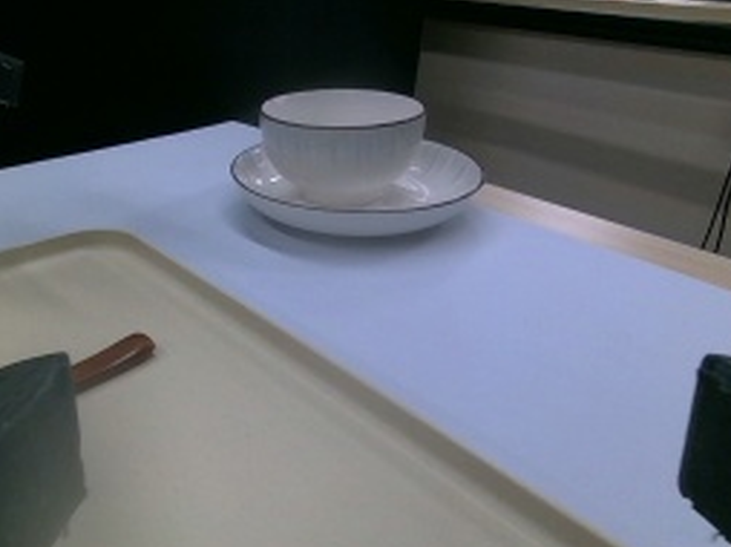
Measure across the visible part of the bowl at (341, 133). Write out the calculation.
Actual span ≈ 10.1 cm
Edge pixels: (263, 148), (415, 148)
Apparent span = 415 − 263 = 152 px
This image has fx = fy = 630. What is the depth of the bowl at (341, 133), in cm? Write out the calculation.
Depth = focal length × actual span / apparent span = 630 × 10.1 / 152 = 41.9 cm
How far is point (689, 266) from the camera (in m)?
0.429
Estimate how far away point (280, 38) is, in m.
1.137
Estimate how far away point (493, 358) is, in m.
0.303
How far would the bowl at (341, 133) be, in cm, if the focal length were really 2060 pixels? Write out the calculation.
Depth = focal length × actual span / apparent span = 2060 × 10.1 / 152 = 136.9 cm
